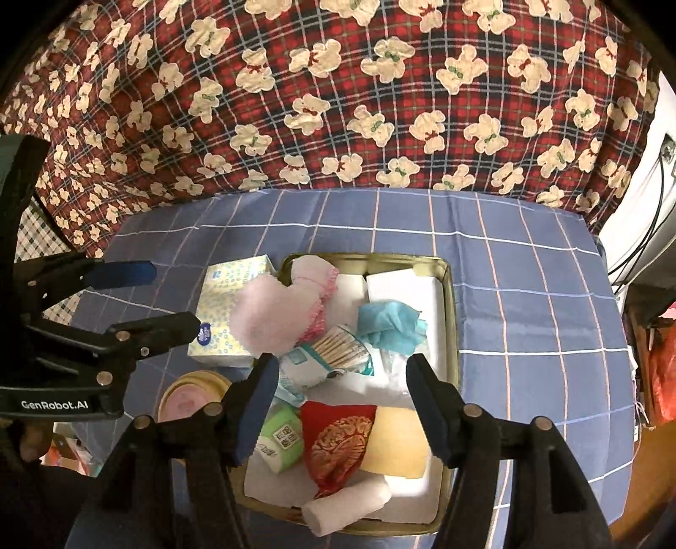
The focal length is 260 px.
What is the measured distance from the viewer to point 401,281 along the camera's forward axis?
31.3 cm

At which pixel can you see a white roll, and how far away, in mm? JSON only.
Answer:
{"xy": [347, 504], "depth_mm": 158}

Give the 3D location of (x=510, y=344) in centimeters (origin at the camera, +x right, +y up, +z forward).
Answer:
(20.4, -6.5, 26.0)

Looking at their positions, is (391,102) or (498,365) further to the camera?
(391,102)

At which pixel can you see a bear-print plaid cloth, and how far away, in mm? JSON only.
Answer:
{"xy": [338, 85], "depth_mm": 277}

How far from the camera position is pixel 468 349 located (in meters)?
0.267

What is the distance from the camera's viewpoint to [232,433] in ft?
0.220

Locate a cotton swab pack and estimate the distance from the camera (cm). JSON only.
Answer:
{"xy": [338, 350], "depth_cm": 24.3}

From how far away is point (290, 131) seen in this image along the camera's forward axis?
1.154 ft

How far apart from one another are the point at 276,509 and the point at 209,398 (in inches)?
5.20

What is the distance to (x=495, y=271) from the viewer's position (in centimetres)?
31.7

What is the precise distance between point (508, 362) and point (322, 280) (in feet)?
0.783

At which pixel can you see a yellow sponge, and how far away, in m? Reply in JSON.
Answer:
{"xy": [395, 441], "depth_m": 0.190}

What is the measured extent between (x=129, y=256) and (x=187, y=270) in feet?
0.789

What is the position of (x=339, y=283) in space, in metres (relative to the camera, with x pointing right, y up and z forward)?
(-0.001, 0.009, 0.325)

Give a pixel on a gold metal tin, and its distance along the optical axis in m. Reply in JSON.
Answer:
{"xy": [451, 320], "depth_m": 0.253}

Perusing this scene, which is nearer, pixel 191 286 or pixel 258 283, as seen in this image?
pixel 258 283

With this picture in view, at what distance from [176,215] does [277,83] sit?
383mm

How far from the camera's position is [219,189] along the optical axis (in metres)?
0.473

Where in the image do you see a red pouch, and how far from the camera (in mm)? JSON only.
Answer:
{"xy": [338, 439], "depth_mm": 186}

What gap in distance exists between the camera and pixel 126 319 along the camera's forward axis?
356 mm

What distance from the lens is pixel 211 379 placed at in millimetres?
241
